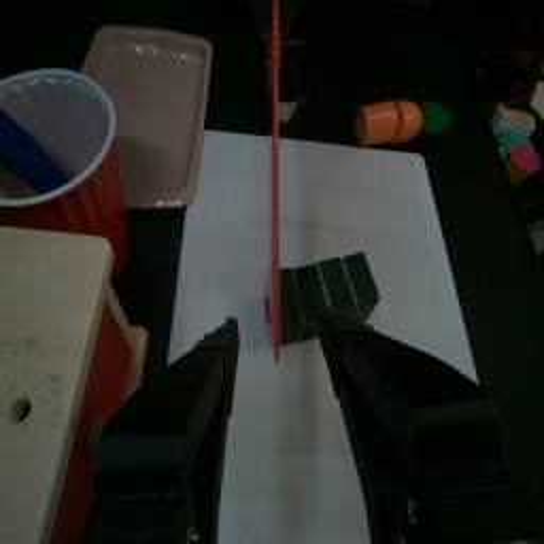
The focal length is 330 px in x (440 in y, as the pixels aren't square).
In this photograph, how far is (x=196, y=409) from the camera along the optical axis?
0.089 meters

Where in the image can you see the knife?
(277,171)

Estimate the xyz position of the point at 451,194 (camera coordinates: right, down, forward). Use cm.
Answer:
(21.5, -7.5, 39.1)

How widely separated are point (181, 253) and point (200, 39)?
267 mm

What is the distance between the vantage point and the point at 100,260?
18.7cm

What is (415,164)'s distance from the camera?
1.321 feet

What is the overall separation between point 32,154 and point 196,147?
0.165 meters

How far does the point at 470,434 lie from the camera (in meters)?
0.070

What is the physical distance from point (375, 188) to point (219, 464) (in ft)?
1.075

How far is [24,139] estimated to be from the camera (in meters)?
0.235

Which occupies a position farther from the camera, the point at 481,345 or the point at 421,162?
the point at 421,162

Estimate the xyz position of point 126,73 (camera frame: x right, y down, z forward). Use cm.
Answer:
(-18.9, -19.8, 42.0)

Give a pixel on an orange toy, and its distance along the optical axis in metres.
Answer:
[385, 122], 0.392 metres

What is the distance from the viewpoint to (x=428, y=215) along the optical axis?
372mm

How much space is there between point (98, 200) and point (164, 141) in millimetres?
170

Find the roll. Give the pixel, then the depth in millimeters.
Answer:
(321, 298), 270 millimeters

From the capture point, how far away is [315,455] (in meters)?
0.261

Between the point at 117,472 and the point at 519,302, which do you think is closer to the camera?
the point at 117,472

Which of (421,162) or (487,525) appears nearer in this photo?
(487,525)

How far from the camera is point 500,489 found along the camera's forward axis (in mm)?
65

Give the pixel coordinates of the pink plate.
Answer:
(145, 132)
